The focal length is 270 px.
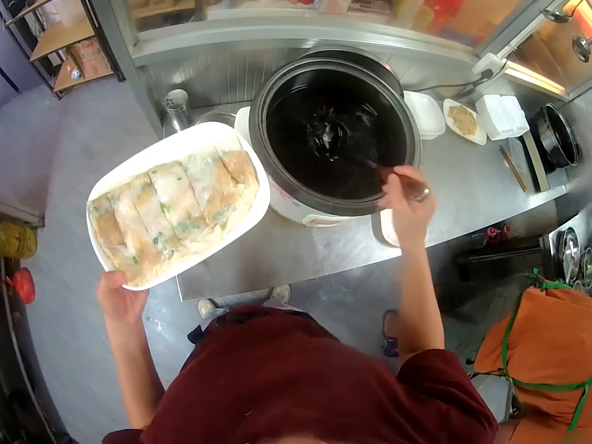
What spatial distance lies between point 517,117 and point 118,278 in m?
1.388

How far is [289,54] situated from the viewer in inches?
22.53

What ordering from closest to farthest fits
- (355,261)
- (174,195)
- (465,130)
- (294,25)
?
1. (174,195)
2. (294,25)
3. (355,261)
4. (465,130)

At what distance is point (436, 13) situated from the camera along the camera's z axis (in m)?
1.277

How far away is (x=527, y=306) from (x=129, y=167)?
3.069 ft

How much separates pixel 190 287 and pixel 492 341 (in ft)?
2.806

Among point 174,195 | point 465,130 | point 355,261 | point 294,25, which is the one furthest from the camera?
point 465,130

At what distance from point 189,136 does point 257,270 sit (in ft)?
1.285

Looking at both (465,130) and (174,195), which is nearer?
(174,195)

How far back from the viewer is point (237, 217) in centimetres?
31.1

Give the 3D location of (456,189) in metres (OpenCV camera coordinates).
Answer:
(0.555, -0.106, 0.817)

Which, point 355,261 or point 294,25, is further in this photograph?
point 355,261

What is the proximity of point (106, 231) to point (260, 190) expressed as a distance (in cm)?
19.9

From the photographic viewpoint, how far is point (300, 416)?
188 millimetres

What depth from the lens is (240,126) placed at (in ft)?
1.462

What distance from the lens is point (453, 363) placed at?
273mm

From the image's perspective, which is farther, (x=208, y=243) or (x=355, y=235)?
(x=355, y=235)

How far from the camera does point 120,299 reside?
276 mm

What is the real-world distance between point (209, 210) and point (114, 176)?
0.139 metres

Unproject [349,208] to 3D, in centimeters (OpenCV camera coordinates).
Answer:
(8.5, -2.1, 42.5)

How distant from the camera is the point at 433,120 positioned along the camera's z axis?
747 millimetres

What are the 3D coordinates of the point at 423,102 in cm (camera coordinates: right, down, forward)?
(40.6, -37.9, 73.9)

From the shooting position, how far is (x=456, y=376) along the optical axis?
0.237 m
